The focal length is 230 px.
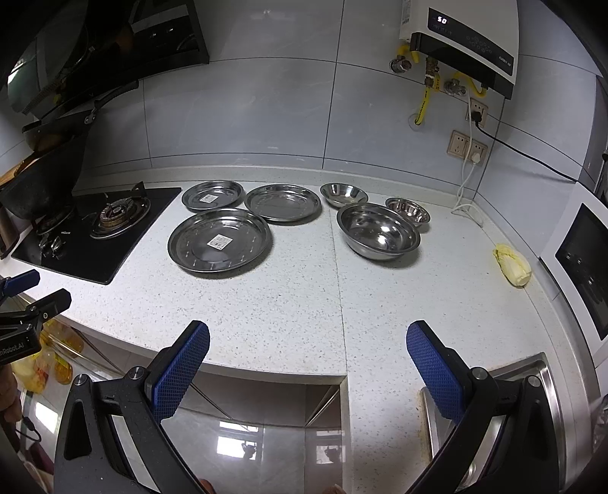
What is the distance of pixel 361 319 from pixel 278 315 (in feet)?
0.407

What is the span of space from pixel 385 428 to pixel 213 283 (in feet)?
1.092

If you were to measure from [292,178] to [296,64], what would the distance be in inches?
13.34

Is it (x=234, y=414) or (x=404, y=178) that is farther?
(x=234, y=414)

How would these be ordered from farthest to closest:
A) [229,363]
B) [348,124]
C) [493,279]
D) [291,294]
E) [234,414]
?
1. [234,414]
2. [348,124]
3. [493,279]
4. [291,294]
5. [229,363]

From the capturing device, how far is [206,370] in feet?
0.881

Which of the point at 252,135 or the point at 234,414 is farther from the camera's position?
the point at 234,414

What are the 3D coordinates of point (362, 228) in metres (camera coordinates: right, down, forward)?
(0.124, -0.058, 0.496)

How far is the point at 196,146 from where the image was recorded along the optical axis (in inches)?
23.43

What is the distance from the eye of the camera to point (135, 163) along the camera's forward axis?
0.607 metres

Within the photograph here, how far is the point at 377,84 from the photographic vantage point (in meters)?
0.481

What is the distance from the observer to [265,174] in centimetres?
65.4

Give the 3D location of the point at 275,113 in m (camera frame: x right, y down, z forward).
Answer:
(-0.080, -0.384, 0.548)

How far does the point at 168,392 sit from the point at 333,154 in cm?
67.2

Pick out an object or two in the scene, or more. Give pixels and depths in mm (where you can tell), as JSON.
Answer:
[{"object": "black gas hob", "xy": [95, 232]}, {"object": "small bowl", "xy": [407, 211]}, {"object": "big bowl", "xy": [378, 231], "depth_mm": 496}, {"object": "white oven", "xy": [581, 258]}, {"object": "shallow bowl", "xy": [343, 195], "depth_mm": 620}, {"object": "large plate", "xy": [220, 240], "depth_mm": 448}]

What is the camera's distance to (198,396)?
82.4cm

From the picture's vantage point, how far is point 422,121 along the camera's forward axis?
0.537 meters

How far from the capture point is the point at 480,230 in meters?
0.616
